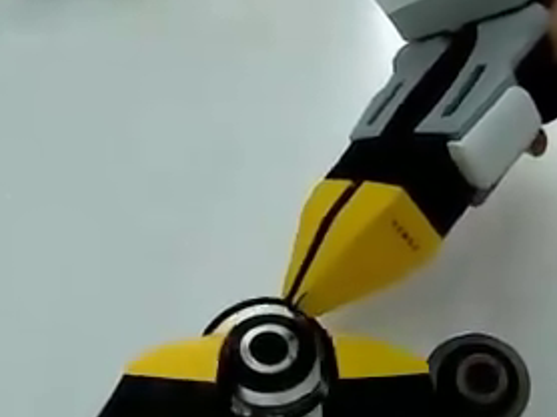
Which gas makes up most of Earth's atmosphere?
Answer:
Nitrogen
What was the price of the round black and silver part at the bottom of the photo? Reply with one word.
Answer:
Unknown
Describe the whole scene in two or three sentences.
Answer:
A yellow, black and grey device with a pointed yellow tip reaches in from the upper right over a plain pale surface. Its tip meets a round black and silver part near the bottom, which has yellow and black pieces on either side. Another dark round part sits in the lower right corner.
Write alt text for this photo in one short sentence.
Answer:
A pointed yellow tip touches a round black and silver part against a pale background.
please estimate depth for the small metal wheel at (275,357)
Answer:
12.9 centimetres
